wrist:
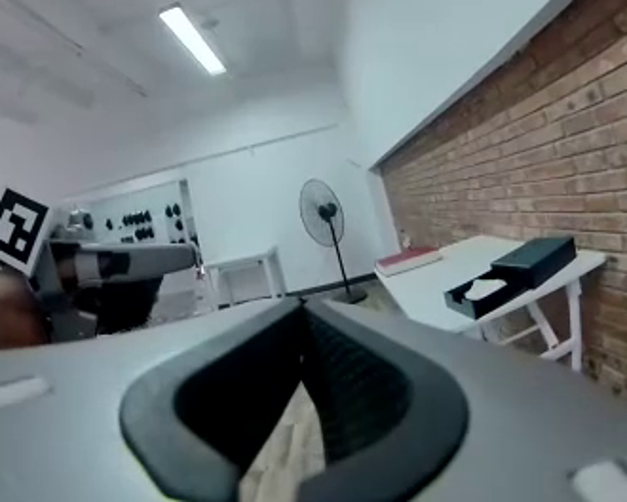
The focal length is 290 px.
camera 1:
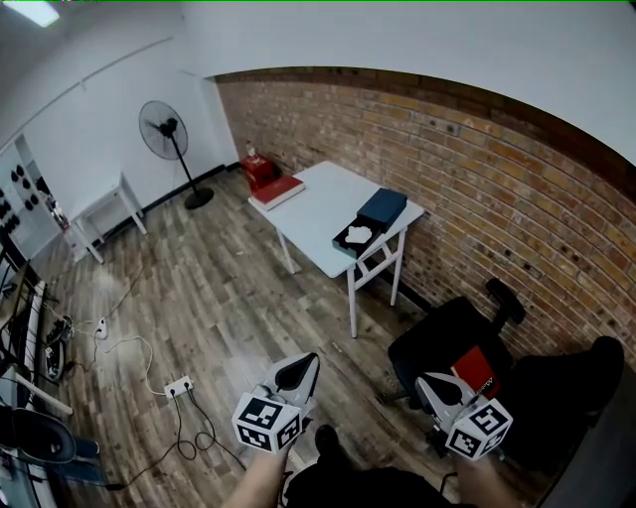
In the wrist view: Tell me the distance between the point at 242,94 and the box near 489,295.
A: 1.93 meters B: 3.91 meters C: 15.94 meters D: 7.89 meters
B

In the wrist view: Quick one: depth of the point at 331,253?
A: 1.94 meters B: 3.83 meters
B

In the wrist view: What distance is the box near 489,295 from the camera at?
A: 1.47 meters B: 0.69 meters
B

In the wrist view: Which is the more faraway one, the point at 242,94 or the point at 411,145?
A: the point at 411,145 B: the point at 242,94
B

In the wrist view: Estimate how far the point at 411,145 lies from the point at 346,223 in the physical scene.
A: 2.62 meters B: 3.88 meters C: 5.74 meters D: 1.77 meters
D

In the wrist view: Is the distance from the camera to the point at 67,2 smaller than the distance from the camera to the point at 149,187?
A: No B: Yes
B

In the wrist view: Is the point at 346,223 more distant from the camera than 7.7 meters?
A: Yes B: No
B

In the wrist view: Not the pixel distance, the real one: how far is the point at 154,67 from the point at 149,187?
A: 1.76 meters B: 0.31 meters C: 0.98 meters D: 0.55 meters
A

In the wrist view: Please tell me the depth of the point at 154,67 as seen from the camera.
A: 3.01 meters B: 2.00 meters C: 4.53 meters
A

